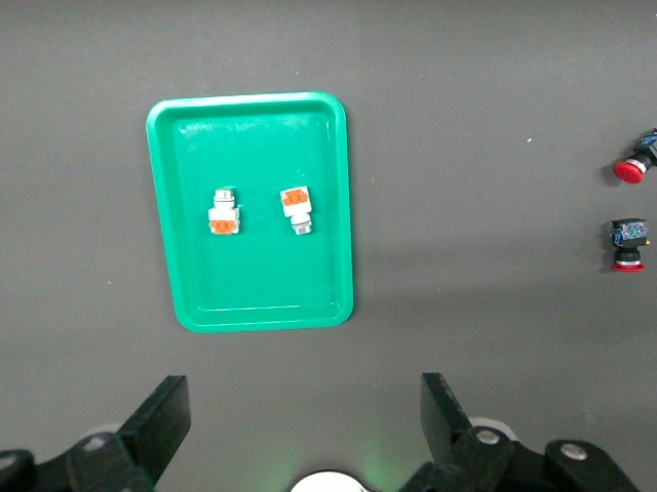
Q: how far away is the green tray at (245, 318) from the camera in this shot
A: It's roughly 601 millimeters from the lens.
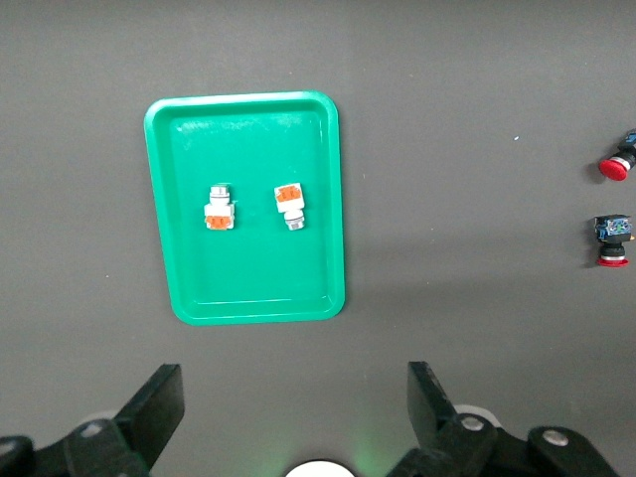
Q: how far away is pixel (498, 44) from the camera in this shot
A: It's roughly 525 millimeters from the lens.
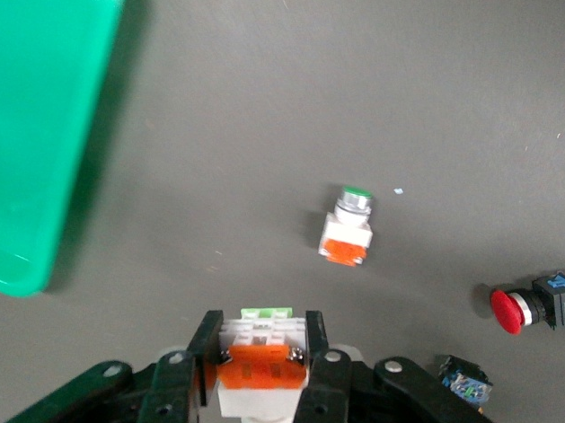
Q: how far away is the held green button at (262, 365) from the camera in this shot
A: It's roughly 138 millimeters from the lens.
